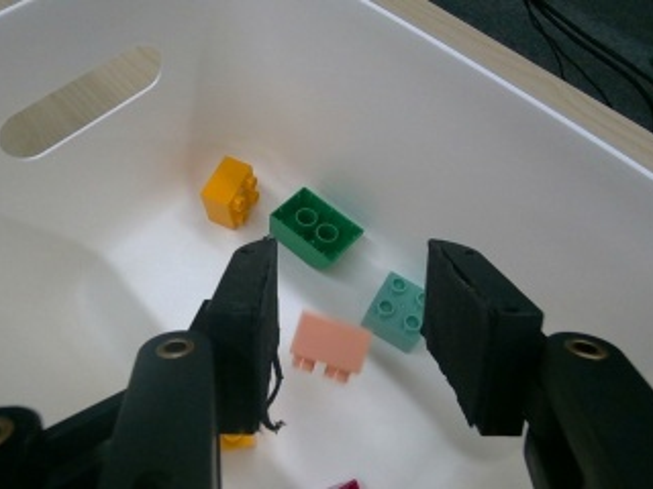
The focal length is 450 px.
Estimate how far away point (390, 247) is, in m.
0.27
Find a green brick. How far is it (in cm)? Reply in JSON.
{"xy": [317, 229], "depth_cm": 25.9}
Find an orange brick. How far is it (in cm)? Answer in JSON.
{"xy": [231, 188], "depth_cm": 26.2}
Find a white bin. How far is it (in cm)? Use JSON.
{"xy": [517, 166], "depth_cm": 16.9}
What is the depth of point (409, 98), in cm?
18.7
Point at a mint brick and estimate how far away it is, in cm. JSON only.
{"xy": [396, 306], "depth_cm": 24.2}
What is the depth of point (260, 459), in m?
0.23
